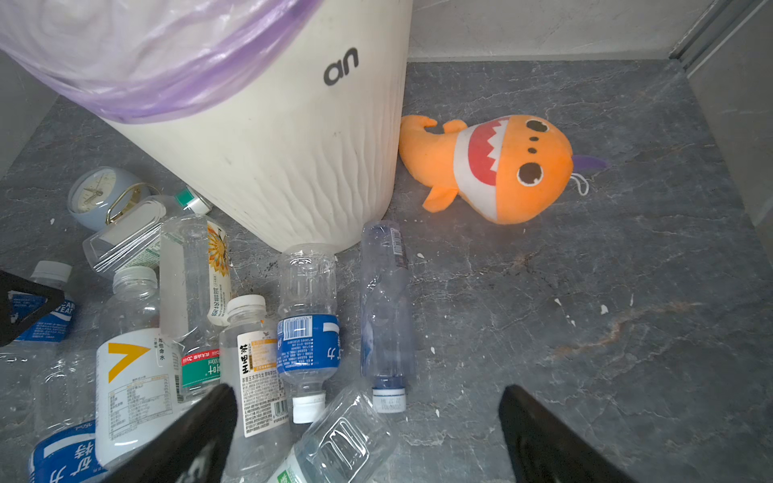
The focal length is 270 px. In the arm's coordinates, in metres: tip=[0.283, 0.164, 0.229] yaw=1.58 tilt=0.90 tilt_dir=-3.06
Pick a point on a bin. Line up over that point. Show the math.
Bin: at (272, 167)
Where the gripper would land: (384, 381)
Error right in the image ≈ -0.065 m
Error up in the image ≈ 0.124 m
Image right, in the arm's axes = (cos(yaw), sin(yaw)) = (cos(1.58), sin(1.58)) = (-0.009, 1.000)
Image up, in the arm's axes = (-sin(yaw), cos(yaw)) = (-1.000, -0.009)
Move = error right × image right + error up × image up = -0.065 × (-0.009, 1.000) + 0.124 × (-1.000, -0.009) = (-0.123, -0.066) m
Goal = tip + move = (0.283, 0.164) + (-0.123, -0.066) = (0.160, 0.098) m
Distance to move = √((-0.123)² + (-0.066)²) = 0.140 m
Lined up before the move (within 0.02 m)? 0.140 ≥ 0.02, so no
